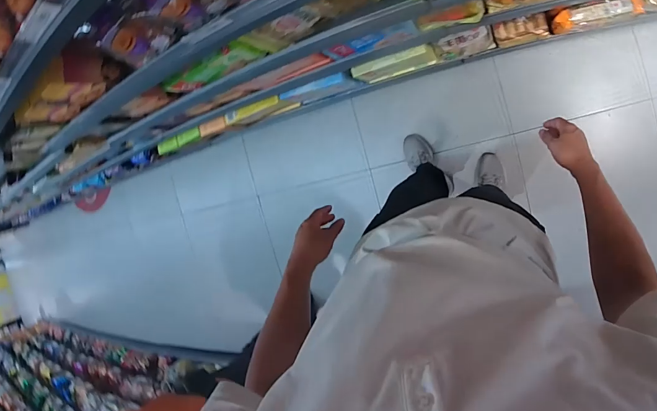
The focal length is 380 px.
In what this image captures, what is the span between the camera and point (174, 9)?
0.51 meters

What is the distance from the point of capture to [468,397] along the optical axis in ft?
0.68

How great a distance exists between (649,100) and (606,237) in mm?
1098

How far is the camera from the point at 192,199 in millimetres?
2063

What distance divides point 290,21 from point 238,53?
167 millimetres

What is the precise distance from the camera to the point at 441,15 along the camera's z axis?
0.87 meters

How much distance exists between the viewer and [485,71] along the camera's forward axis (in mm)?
1238

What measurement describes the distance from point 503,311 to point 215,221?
6.196 ft

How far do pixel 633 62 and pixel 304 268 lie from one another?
4.490 ft

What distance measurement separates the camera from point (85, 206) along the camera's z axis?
2.69m

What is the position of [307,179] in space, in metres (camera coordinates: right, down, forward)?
(-0.093, -0.114, 1.688)

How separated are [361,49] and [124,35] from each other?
66.3 cm

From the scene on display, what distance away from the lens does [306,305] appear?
1.919ft

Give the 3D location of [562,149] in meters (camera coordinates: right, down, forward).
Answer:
(0.389, -0.087, 0.547)

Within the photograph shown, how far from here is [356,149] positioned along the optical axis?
156.6 cm

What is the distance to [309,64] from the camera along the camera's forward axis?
3.448 ft

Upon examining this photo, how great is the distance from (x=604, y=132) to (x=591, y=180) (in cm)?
97.9

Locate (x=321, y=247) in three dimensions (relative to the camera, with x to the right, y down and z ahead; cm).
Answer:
(-1.2, 7.3, 67.1)
